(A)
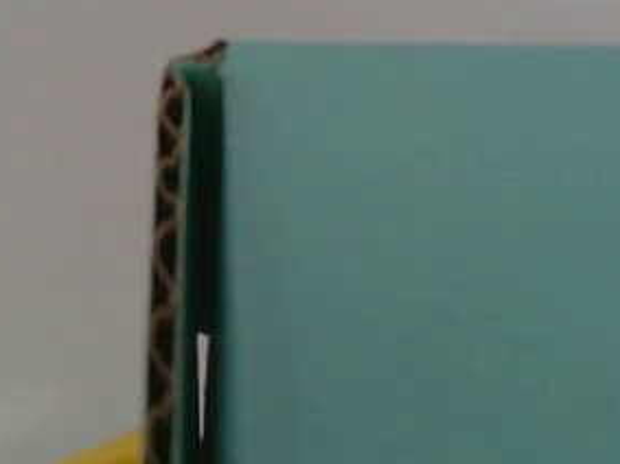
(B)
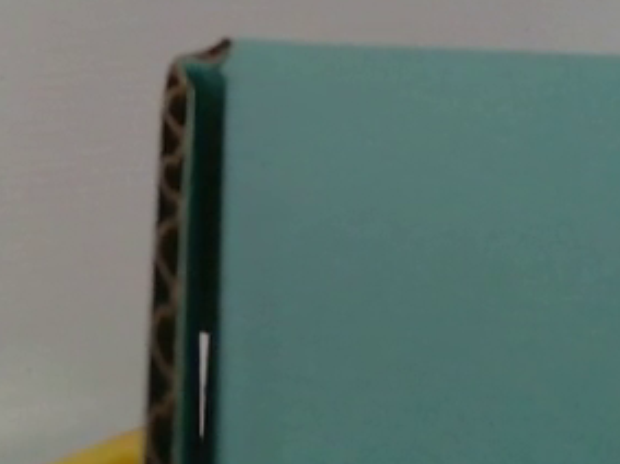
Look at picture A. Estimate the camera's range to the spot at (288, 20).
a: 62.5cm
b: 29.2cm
b

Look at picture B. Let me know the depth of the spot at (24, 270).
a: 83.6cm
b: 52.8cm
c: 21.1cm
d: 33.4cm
c

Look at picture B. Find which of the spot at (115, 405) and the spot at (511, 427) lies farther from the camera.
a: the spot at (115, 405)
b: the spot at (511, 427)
a

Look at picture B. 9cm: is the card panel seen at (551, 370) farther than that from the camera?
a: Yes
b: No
b

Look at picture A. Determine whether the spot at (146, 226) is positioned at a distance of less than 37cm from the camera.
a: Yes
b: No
a

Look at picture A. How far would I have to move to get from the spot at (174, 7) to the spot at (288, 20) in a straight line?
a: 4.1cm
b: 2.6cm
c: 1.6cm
a

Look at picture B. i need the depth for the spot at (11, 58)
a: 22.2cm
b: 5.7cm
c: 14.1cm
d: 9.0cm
a

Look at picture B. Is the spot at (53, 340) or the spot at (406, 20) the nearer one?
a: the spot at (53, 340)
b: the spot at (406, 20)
a

